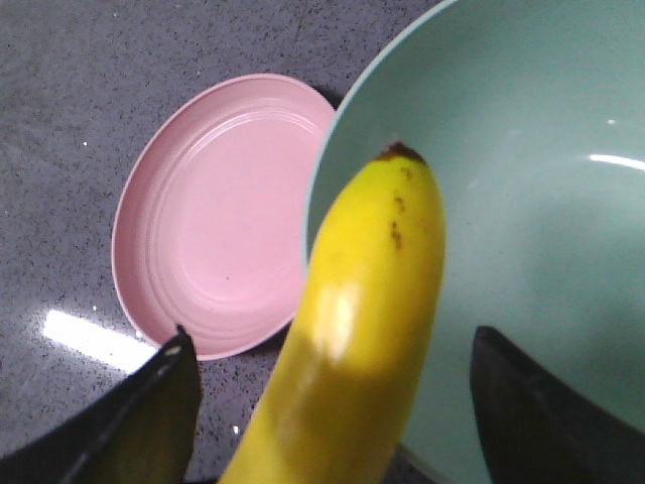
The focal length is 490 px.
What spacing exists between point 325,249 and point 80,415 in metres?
0.065

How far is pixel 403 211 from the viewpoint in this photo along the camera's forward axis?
0.396 ft

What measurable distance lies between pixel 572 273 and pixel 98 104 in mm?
450

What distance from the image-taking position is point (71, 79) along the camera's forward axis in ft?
1.739

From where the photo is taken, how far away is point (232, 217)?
0.355 m

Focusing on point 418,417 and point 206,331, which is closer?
point 418,417

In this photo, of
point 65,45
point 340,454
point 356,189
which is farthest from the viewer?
point 65,45

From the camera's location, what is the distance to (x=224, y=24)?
1.430ft

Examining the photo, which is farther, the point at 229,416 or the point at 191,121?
the point at 191,121

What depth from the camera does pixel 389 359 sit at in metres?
0.112

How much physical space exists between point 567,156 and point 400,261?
17.3 cm

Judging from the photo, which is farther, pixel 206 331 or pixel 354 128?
pixel 206 331

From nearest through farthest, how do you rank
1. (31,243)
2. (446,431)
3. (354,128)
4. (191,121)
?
(446,431) < (354,128) < (191,121) < (31,243)

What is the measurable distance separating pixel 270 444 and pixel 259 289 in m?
0.211

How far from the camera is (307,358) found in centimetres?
11.5

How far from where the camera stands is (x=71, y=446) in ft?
0.243

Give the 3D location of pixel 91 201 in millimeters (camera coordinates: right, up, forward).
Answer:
(-210, 27, 444)

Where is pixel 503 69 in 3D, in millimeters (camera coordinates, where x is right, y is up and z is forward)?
(82, 75, 229)

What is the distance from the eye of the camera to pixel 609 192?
0.776 ft

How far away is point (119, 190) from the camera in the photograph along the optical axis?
430 mm

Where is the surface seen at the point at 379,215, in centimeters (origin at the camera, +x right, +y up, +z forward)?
(1.3, 0.4, 12.0)

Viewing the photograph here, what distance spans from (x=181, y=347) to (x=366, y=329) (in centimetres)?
4.1

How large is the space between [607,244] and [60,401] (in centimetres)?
38.5
